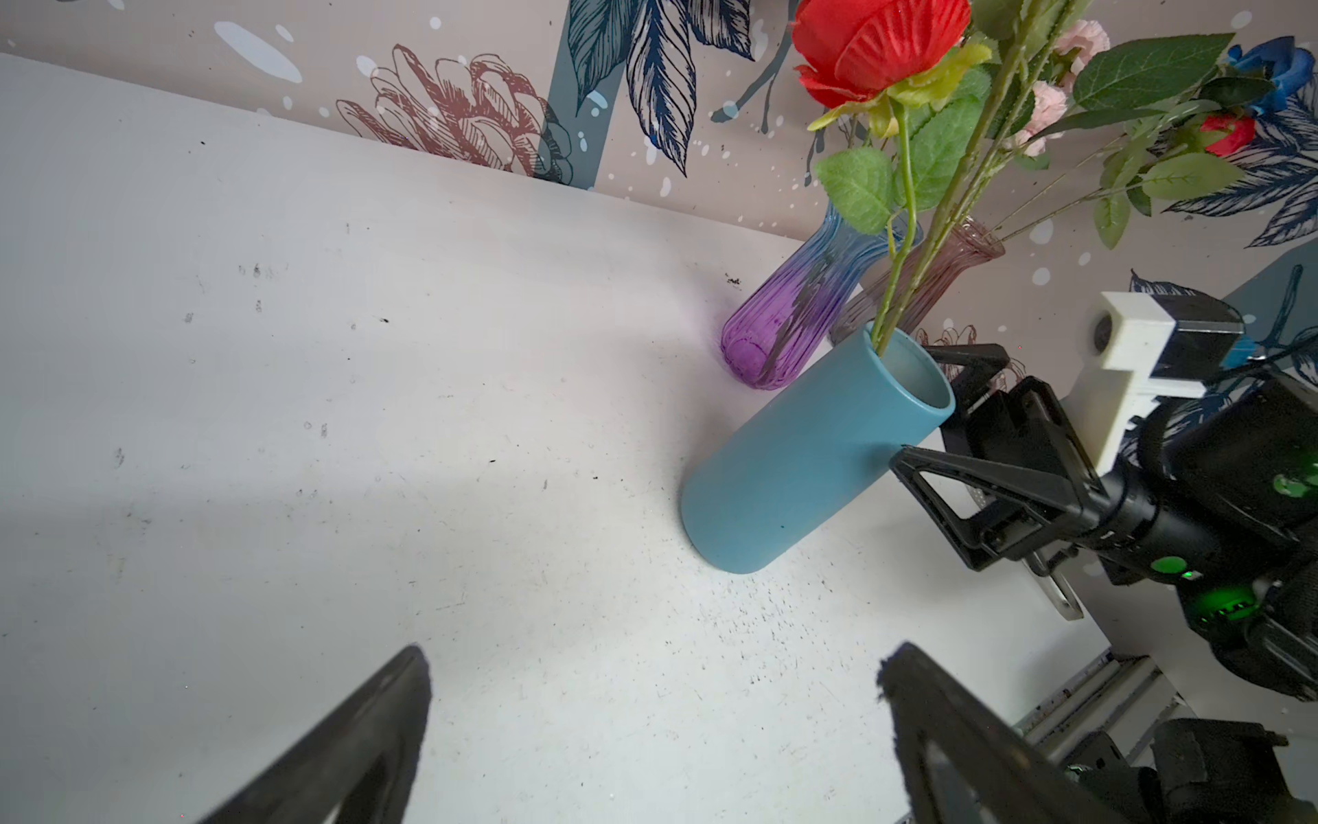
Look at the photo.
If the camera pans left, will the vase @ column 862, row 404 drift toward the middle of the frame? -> no
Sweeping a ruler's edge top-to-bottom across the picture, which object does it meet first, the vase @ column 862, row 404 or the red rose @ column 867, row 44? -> the red rose
